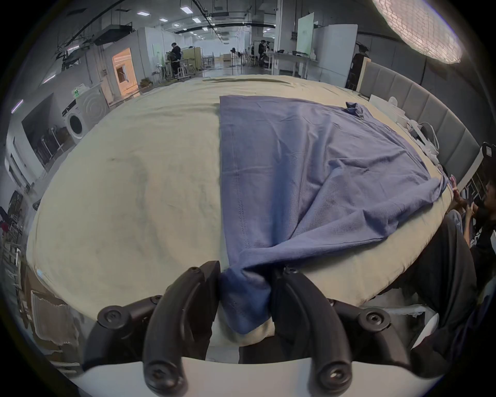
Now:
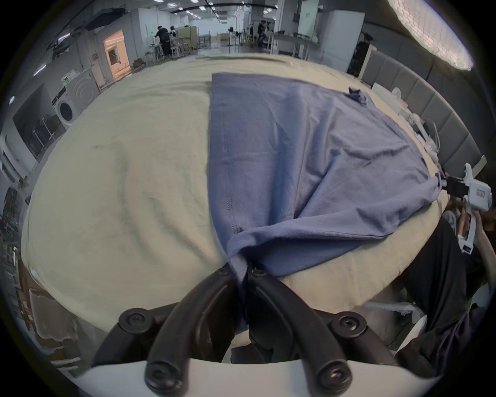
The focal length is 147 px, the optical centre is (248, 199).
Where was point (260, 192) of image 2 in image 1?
[267, 199]
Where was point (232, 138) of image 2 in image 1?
[241, 154]
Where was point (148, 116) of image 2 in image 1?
[163, 134]
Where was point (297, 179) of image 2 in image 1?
[299, 188]
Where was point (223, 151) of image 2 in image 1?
[234, 165]
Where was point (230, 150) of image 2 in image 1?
[240, 165]
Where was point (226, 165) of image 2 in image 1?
[237, 178]
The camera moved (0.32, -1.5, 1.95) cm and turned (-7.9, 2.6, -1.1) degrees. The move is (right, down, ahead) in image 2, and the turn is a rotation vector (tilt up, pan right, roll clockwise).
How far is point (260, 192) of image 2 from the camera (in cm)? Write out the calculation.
In image 1: (267, 199)
Lens distortion: small
With the camera's turn undone = (267, 199) rotated by (7.9, -2.6, 1.1) degrees = (261, 179)
Shift in y = 179 - 192 = -13 px
Pixels from centre = 179 - 199 = -20 px
Depth = (focal length * move down - pixels from centre * move ahead) / shift = (147 * (-1.5) - (-20) * 1.95) / (-13) = (-220.5 - (-39)) / (-13) = -181.5 / (-13) = 14.0 cm
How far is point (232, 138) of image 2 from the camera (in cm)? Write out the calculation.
In image 1: (241, 154)
Lens distortion: small
With the camera's turn undone = (241, 154) rotated by (7.9, -2.6, 1.1) degrees = (235, 130)
Shift in y = 130 - 138 = -8 px, too small to triangulate
Depth by eye: about 17.2 cm
